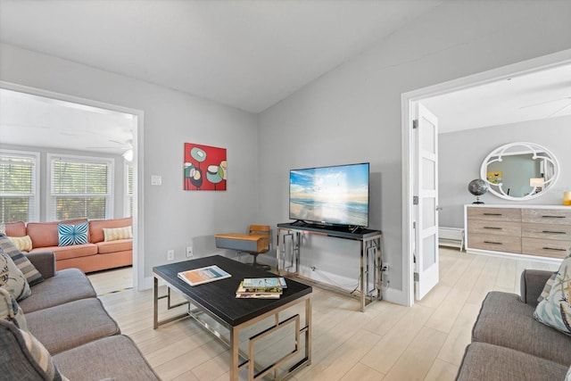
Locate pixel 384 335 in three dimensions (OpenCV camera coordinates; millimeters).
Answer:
(773, 1124, 2006)

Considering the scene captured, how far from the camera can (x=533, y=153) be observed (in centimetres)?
440

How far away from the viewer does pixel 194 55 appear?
2.62 m

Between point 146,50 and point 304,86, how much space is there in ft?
6.00

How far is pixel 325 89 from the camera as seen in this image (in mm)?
3166

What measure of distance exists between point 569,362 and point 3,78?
13.2ft

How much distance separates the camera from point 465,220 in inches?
182

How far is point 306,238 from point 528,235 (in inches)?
141

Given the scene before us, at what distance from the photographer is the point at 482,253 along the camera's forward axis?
4426 mm

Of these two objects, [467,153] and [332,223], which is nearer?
[332,223]

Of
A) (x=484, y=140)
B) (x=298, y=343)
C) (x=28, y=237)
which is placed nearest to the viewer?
(x=298, y=343)

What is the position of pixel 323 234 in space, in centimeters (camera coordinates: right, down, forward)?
(40, 46, 269)

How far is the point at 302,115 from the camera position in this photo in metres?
3.44

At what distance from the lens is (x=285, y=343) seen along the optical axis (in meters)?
1.88

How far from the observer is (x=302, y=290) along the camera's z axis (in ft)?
5.25

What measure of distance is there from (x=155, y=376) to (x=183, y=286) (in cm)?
74

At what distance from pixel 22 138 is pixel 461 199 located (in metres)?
7.77

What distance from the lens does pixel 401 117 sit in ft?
8.30

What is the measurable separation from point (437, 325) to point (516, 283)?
1.77m

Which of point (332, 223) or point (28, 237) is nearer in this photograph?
point (332, 223)

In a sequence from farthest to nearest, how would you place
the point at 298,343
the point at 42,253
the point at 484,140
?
the point at 484,140, the point at 42,253, the point at 298,343

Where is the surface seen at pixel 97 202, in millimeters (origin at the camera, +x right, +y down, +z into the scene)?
(-3805, 235, 5227)
